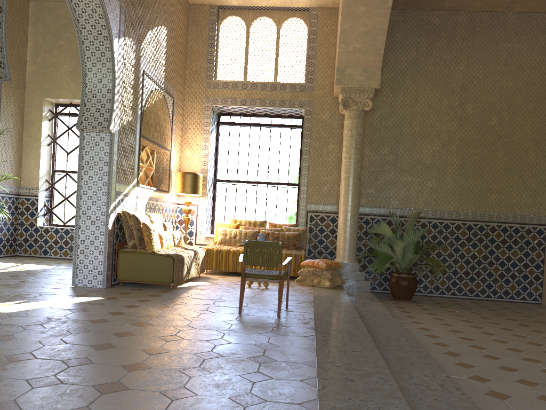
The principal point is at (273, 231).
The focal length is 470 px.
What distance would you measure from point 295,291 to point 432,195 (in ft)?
18.7

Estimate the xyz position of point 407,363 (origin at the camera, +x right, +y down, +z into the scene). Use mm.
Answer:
(1731, 1693, 6070)

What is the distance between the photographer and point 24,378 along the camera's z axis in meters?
4.19

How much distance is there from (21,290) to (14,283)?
0.91m

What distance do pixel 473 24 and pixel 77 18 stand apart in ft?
35.5

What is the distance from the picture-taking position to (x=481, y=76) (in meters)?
13.7

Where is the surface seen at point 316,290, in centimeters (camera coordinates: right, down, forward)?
(102, 138, 1112)

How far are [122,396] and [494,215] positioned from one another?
12571mm

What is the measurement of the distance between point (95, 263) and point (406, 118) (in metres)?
9.52

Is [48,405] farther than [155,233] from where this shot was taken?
No

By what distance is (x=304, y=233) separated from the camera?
44.9ft

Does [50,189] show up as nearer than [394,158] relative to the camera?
No

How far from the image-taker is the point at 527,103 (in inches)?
535

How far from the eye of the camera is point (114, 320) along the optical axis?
6717mm

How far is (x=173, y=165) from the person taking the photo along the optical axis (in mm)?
13674

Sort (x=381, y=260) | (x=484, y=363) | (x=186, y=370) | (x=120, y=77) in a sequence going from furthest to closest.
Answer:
(x=381, y=260)
(x=120, y=77)
(x=484, y=363)
(x=186, y=370)

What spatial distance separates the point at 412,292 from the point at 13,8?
14103 mm

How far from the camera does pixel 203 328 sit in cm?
652

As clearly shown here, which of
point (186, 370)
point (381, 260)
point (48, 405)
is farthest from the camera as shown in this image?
point (381, 260)

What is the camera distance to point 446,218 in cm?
1380

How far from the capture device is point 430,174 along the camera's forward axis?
1382cm

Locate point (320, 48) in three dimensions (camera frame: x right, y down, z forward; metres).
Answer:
(1.42, -5.42, 14.03)

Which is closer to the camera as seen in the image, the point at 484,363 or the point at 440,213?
the point at 484,363
